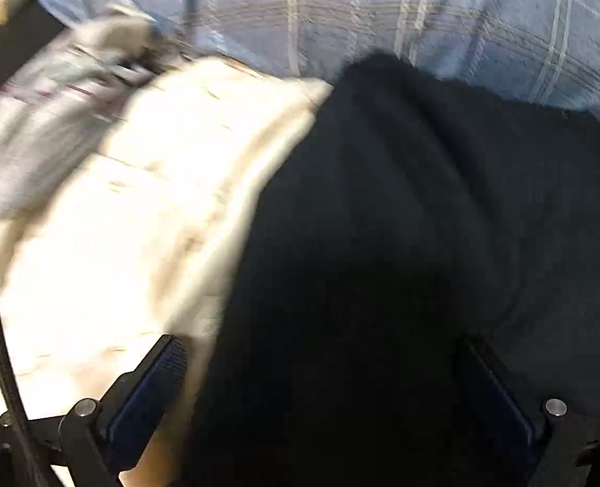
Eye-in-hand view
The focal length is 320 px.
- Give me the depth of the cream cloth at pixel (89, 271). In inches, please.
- It's about 4.9 inches away.
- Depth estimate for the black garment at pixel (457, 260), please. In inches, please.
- About 4.7 inches from the camera.
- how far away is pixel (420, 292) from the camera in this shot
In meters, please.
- Around 0.114 meters.
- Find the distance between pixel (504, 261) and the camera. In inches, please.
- Pixel (504, 261) sits about 4.7 inches away.
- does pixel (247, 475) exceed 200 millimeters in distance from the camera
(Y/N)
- N
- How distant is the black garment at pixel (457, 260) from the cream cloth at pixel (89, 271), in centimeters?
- 15.9 centimeters
